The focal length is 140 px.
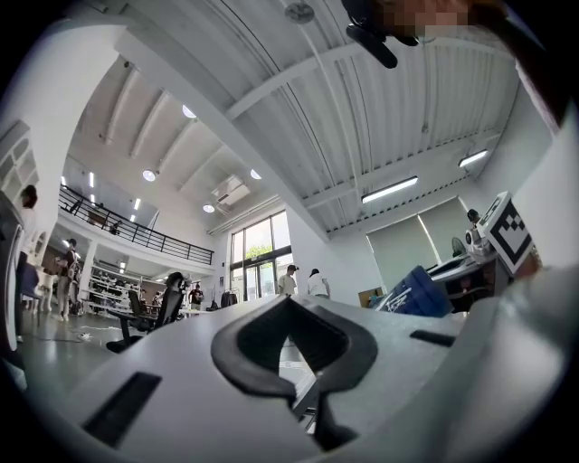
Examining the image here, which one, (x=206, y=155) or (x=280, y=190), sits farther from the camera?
(x=206, y=155)

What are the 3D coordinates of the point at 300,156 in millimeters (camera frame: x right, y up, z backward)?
(171, 1055, -1851)

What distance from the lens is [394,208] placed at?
358.4 centimetres

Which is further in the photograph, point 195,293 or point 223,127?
point 195,293

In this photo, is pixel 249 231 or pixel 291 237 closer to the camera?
pixel 291 237

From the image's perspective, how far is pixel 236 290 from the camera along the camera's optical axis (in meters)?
5.64

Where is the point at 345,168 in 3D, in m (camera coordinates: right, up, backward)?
(0.952, 1.029, -2.114)

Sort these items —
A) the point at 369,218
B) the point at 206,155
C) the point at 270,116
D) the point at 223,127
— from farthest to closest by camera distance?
the point at 206,155 > the point at 369,218 > the point at 270,116 > the point at 223,127

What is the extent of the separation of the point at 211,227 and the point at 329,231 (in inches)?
247.16

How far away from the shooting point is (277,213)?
6240 mm

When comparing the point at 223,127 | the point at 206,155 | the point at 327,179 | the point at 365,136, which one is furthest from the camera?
the point at 206,155

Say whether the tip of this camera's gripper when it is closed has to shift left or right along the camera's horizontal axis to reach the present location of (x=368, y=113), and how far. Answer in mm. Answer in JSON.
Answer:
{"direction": "right", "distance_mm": 1023}

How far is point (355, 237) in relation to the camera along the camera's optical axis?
12.832 ft

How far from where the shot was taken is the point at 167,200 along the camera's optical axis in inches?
197.76

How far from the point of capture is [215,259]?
6489 mm

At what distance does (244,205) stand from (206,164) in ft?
8.35

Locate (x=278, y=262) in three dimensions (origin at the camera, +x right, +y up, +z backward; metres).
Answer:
(-0.434, -1.348, -5.338)

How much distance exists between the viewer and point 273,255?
5479 millimetres

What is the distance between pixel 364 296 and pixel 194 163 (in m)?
7.66

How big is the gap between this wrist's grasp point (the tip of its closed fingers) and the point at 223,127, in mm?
1604

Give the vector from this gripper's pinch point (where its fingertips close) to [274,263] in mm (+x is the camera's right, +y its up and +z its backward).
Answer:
(-591, -1342, -5258)

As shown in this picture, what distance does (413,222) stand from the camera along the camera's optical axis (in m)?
3.26

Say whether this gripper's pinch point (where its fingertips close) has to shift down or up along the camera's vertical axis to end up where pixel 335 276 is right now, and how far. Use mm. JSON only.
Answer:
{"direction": "down", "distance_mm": 1333}

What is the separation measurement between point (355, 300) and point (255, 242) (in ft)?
15.43

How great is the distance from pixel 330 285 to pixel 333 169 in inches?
123.09

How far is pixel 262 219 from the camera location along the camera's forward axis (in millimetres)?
6498

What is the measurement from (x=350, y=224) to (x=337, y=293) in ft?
6.97
